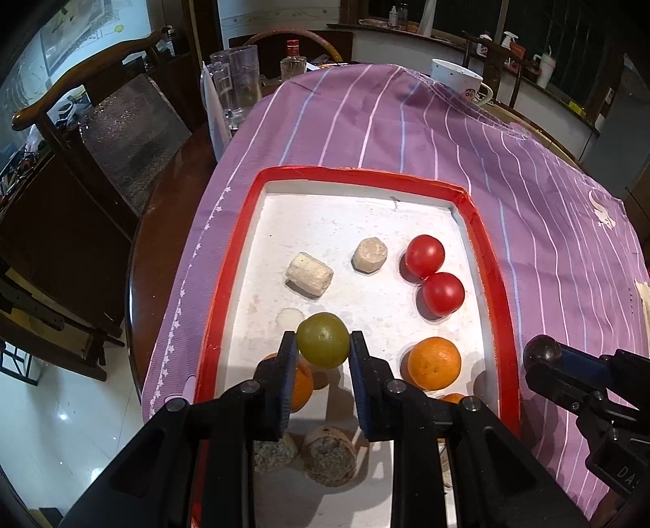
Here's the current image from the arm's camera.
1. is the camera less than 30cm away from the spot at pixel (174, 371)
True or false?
true
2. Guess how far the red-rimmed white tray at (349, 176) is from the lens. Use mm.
Looks like 215mm.
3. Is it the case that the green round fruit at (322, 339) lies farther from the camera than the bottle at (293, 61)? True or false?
false
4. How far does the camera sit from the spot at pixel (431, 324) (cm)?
Close to 17.0cm.
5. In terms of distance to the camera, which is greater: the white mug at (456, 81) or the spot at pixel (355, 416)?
The white mug at (456, 81) is more distant.
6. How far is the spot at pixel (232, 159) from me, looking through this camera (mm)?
I'd estimate 241mm.
